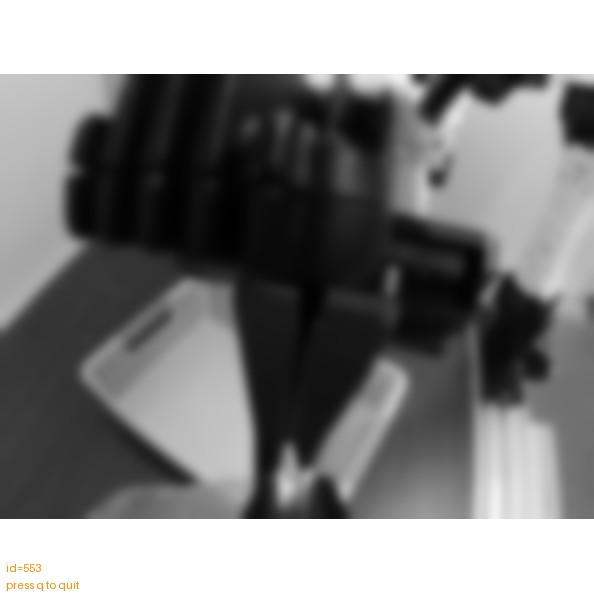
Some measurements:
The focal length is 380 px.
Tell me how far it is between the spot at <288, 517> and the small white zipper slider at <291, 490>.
0.007m
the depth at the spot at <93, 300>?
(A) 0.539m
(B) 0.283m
A
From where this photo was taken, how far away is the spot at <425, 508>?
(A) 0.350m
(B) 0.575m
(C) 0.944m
A
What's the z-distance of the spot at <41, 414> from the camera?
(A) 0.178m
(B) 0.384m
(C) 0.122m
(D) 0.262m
B
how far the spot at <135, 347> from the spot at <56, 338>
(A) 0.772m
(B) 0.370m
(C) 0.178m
C
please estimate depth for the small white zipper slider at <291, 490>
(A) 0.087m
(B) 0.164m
A
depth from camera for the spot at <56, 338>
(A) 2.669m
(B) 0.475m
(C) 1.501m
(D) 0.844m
B
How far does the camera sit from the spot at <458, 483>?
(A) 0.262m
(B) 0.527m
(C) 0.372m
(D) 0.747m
C
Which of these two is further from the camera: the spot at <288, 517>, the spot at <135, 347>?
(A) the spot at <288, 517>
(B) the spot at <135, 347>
B
